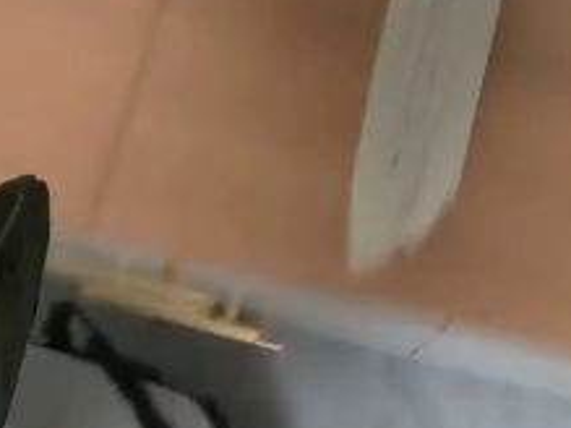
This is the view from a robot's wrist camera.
measured depth of the spot at (x=428, y=56) - 11.9 inches
deeper object, the spot at (x=275, y=413) vs the spot at (x=400, y=207) - the spot at (x=275, y=413)
lens-to-spot at (x=387, y=45) distance - 12.0 inches
more distant: the spot at (x=329, y=405) or the spot at (x=402, y=95) - the spot at (x=329, y=405)
deeper of the knife at (x=434, y=27) and the spot at (x=220, y=364) - the spot at (x=220, y=364)
